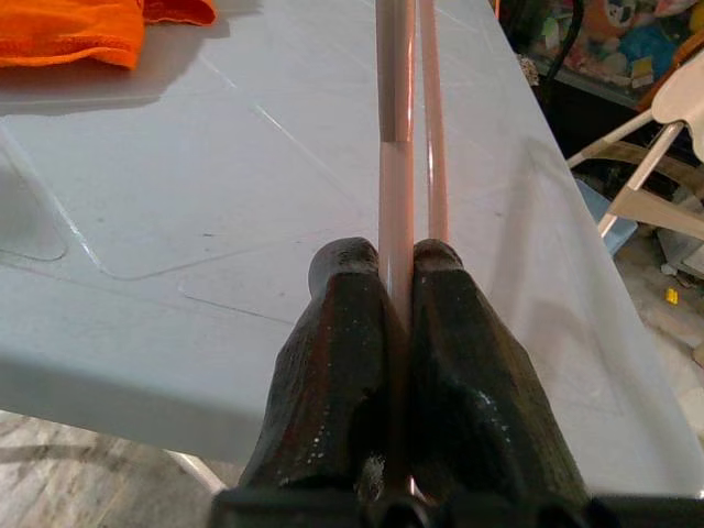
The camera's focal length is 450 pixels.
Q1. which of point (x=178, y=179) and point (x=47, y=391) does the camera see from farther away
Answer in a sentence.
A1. Point (x=178, y=179) sits farther back.

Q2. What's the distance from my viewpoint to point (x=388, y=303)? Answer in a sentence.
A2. That's 76 mm.

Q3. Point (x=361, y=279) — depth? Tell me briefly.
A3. Estimated at 77 mm.

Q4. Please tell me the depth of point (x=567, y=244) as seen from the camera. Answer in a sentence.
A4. That's 226 mm.

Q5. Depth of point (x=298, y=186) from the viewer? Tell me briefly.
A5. 200 mm or so.

